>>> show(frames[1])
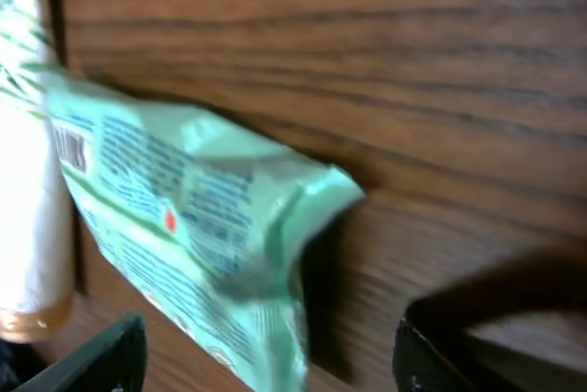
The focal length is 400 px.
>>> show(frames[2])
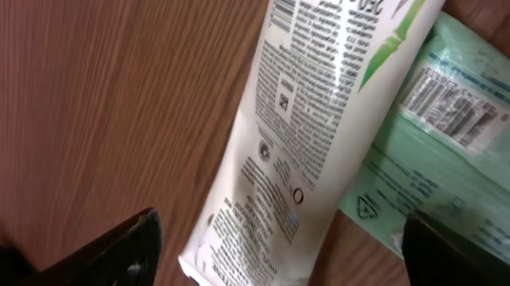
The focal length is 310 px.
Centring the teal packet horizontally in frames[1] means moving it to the right.
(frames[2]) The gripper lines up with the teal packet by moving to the right.
